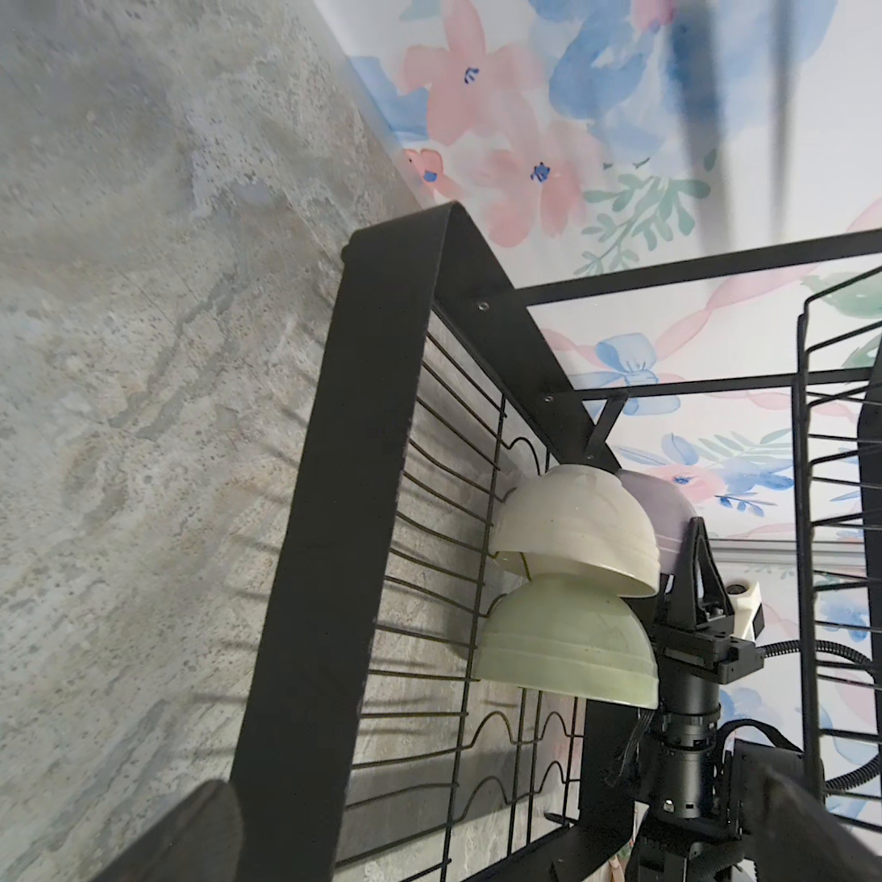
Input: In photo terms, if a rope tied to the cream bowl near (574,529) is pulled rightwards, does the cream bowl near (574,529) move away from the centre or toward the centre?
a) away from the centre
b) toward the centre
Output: a) away from the centre
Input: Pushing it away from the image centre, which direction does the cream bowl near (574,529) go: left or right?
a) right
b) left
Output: a) right
